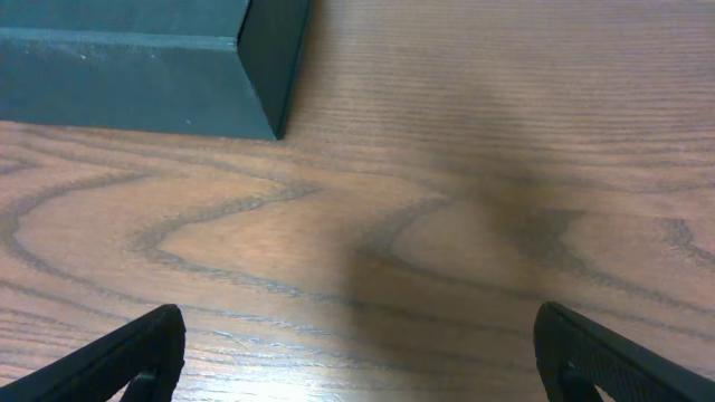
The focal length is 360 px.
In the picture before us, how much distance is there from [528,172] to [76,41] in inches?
10.01

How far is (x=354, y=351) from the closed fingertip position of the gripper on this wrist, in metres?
0.107

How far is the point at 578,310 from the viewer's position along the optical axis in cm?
19.4

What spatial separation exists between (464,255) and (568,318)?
128 mm

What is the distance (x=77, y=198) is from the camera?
0.234 m

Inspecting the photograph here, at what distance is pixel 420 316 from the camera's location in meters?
0.197

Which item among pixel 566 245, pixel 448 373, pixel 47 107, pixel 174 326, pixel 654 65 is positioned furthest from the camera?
pixel 654 65

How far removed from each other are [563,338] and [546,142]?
18.4 centimetres

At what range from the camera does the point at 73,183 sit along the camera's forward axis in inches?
9.36

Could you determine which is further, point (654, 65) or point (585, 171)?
point (654, 65)

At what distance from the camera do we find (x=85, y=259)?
0.218 m

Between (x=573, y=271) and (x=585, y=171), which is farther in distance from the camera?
(x=585, y=171)

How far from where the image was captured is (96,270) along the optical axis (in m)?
0.215

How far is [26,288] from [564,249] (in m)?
0.316

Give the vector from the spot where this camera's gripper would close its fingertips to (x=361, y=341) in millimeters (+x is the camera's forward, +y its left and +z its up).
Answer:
(99, -4, -41)

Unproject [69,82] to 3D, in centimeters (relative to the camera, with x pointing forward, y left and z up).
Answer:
(20.0, 15.9, 6.5)

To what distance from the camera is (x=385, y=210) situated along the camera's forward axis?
221 millimetres

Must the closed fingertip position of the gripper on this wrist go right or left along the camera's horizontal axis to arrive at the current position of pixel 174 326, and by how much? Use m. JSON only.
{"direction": "left", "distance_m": 0.046}

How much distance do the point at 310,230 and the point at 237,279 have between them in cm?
5.0

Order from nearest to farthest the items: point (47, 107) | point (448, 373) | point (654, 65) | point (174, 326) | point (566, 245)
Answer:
point (174, 326), point (448, 373), point (566, 245), point (47, 107), point (654, 65)

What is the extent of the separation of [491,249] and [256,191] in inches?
5.76

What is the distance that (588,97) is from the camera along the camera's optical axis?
0.244 metres

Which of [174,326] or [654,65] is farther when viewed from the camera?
[654,65]

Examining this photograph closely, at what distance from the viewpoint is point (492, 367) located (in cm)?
18.5

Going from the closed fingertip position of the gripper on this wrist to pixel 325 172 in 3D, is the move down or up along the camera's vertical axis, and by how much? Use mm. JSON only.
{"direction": "up", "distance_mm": 52}

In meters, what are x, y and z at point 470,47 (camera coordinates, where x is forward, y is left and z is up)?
(0.266, -0.086, 0.112)

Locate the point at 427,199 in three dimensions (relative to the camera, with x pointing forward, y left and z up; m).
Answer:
(0.222, -0.045, 0.000)
